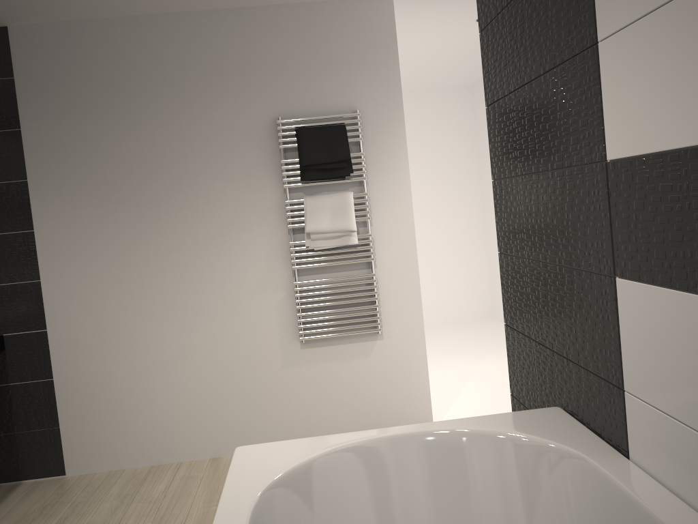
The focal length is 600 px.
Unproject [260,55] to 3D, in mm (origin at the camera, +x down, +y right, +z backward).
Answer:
(-1047, -496, -3396)

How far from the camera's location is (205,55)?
11.1ft

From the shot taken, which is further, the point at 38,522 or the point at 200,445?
the point at 200,445

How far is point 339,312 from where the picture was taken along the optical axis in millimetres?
3462

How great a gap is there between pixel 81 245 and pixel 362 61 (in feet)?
6.19

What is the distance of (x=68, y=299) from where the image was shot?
3.39 meters

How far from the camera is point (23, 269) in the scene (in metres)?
3.36

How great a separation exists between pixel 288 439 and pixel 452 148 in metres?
3.99

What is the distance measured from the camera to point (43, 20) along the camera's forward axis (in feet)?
10.7

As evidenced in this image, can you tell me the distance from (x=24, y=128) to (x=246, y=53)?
1.29 m

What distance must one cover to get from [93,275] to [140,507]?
126 cm

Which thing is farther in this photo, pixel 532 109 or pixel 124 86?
pixel 124 86

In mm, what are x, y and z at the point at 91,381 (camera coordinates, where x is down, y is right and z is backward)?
(789, -1456, -3419)

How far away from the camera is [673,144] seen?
1.18m

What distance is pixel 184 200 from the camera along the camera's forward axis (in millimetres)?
3405

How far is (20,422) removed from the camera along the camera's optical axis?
340 cm

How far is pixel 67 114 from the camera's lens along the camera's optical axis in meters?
3.34

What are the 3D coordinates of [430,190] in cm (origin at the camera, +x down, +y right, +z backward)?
(-56, 88, -653)

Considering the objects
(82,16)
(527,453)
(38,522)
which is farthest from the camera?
(82,16)

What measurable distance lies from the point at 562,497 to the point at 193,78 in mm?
2791

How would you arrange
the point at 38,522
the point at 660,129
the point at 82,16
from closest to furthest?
1. the point at 660,129
2. the point at 38,522
3. the point at 82,16

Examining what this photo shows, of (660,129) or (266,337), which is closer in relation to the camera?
(660,129)

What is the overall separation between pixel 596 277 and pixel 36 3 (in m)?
2.94
